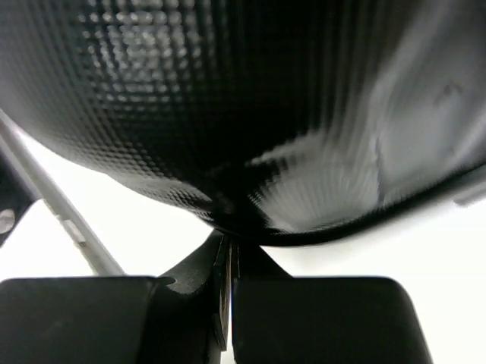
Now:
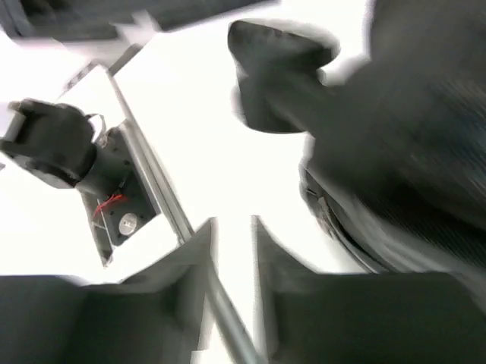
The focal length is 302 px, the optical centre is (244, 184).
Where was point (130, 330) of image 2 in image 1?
on the gripper
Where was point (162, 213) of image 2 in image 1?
[39, 199]
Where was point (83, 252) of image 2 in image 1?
out of view
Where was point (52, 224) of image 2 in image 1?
out of view
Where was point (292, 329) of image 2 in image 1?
on the gripper
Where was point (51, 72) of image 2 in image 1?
out of view
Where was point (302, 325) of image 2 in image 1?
on the gripper
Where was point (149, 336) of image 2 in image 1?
on the gripper
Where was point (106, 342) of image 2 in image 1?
on the gripper
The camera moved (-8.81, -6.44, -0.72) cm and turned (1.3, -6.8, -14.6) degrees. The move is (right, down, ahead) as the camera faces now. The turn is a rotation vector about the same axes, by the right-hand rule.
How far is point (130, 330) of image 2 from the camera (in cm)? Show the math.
Same point in image 1: it moves with the camera, so can't triangulate
Estimated depth ≈ 5.2 cm
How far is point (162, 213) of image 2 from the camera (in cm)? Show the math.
Same point in image 1: (39, 199)
Lens distortion: small
Without the rotation = (39, 199) rotated by (-1.3, 6.8, 14.6) degrees = (89, 160)
Parallax in x = 89 − 162 = -73 px
Pixels from centre = 89 − 244 = -155 px
Depth = (focal length × move right − pixels from centre × move ahead) / parallax = (302 × (-8.81) − (-155) × (-0.72)) / (-73) = (-2660.62 − 111.6) / (-73) = -2772.22 / (-73) = 38.0 cm
